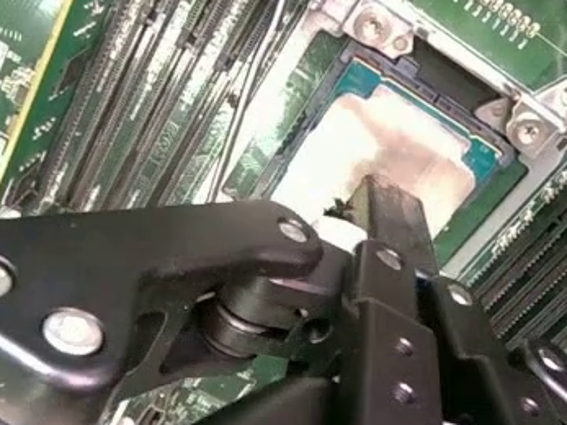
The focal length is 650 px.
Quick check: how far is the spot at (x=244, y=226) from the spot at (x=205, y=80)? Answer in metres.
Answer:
Close to 0.069 metres.
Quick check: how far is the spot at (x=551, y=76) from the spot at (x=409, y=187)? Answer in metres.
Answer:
Close to 0.044 metres.
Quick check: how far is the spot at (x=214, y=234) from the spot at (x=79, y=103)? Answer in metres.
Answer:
Close to 0.085 metres.
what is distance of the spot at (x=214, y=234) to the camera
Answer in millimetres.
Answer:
Roughly 102 millimetres from the viewpoint.
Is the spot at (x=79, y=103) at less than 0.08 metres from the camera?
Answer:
no
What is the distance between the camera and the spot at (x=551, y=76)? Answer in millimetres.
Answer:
Somewhere near 157 millimetres.
